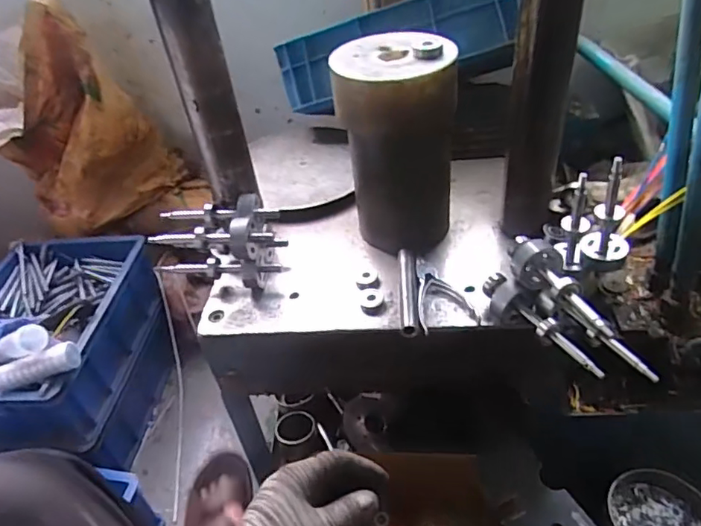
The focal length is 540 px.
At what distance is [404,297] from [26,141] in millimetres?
1014

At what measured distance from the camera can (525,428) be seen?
0.737 meters

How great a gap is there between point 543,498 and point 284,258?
18.72 inches

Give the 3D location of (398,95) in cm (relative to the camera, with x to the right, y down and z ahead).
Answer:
(5.3, -18.2, 58.4)

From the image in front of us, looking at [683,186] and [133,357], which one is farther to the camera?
[133,357]

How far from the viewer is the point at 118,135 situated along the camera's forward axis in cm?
119.9

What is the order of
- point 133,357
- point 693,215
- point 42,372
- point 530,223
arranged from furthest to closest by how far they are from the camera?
point 133,357, point 42,372, point 530,223, point 693,215

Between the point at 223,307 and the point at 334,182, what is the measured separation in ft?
0.933

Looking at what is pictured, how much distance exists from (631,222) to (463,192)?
23.9 centimetres

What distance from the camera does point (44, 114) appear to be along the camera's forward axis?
3.669 feet

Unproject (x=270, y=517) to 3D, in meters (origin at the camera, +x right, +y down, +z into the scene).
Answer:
(-0.059, 0.186, 0.391)

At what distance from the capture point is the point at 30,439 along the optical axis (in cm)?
84.6

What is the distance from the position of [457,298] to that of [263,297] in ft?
0.831

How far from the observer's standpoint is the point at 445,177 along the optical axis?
732 mm

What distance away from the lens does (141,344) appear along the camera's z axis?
1098mm

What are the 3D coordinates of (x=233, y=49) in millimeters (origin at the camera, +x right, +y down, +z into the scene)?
(-276, -504, 1266)

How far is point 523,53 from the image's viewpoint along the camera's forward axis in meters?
0.602

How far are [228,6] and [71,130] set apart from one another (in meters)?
0.442

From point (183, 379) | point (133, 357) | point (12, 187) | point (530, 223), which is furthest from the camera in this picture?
point (12, 187)

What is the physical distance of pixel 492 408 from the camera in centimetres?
76.7

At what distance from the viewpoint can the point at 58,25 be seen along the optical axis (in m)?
1.048

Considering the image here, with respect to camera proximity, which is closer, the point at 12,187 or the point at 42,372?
the point at 42,372

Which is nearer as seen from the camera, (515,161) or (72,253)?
(515,161)
